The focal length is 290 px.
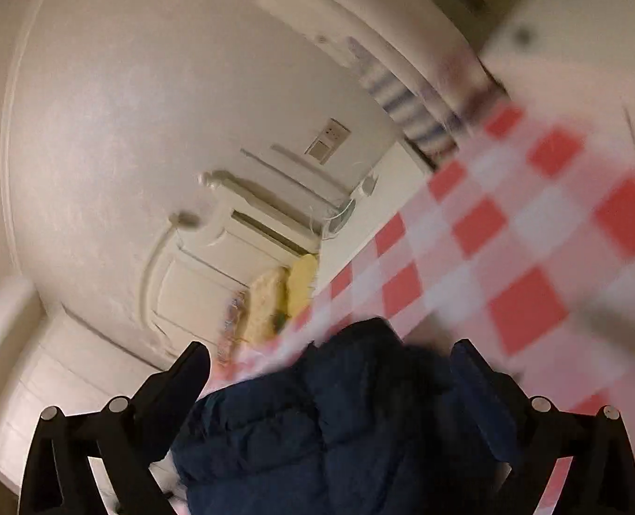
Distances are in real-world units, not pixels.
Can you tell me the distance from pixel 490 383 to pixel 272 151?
43.47 inches

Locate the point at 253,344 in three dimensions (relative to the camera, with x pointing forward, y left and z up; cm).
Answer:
(103.0, 24.4, -32.6)

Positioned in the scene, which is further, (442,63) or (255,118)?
(255,118)

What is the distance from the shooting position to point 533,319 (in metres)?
0.144

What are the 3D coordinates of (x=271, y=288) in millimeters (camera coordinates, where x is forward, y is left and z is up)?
(1202, 193, -132)

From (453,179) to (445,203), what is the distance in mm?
36

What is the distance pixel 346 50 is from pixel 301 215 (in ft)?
2.398

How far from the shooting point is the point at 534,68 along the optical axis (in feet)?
0.545

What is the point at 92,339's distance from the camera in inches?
72.69

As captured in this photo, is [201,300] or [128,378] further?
[128,378]

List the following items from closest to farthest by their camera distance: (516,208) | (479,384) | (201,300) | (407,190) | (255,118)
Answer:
(479,384), (516,208), (407,190), (255,118), (201,300)

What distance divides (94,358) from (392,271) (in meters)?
2.572

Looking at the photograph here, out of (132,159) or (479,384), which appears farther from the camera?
(132,159)

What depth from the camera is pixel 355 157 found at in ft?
3.437

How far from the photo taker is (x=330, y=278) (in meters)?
0.887

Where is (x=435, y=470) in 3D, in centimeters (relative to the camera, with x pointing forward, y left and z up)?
(13.0, -7.1, -13.2)

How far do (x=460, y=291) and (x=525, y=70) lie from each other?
9.36 inches

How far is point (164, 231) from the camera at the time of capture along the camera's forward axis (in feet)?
4.002

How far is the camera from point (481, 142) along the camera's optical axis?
0.941ft

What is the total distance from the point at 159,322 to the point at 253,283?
89.0cm

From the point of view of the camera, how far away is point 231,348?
110.6 centimetres

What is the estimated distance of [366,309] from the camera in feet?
1.121

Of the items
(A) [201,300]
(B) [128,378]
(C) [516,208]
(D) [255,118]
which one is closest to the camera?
(C) [516,208]
